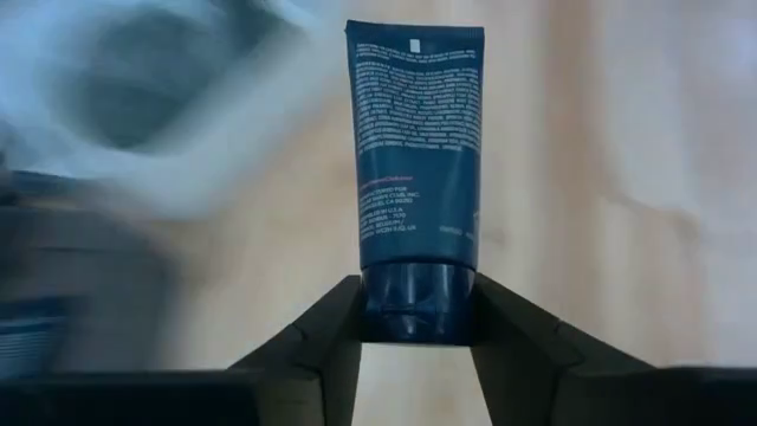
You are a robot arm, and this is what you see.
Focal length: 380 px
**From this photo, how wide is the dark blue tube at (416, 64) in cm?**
~3.2 centimetres.

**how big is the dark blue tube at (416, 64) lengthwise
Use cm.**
~8.5 centimetres.

